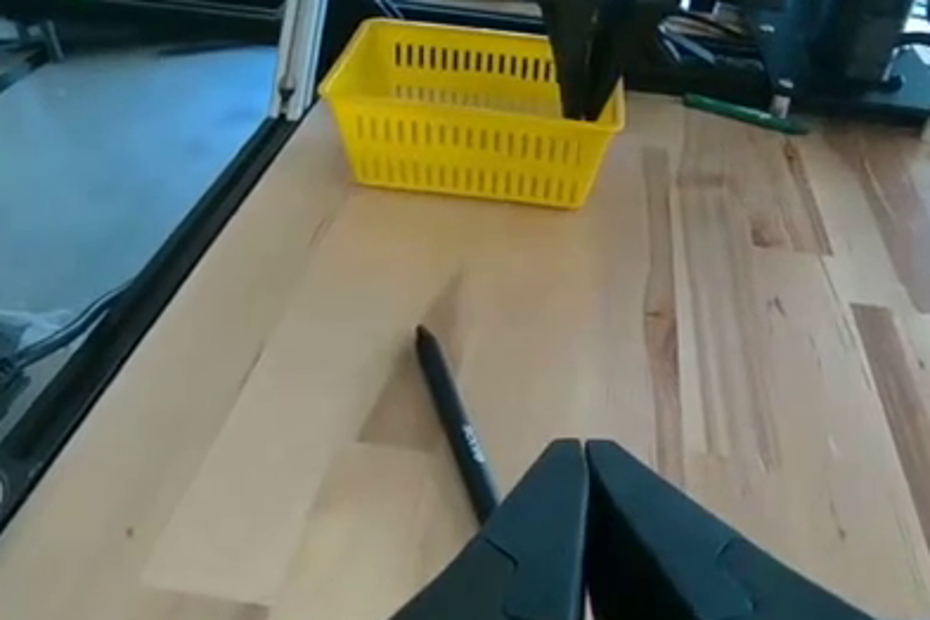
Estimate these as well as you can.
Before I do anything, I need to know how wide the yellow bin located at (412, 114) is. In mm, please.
Roughly 147mm.

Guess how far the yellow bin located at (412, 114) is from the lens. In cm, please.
38.3cm.

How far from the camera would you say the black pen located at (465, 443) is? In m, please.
It's roughly 0.283m from the lens.

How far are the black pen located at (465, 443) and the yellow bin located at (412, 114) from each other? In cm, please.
Looks like 18.4cm.

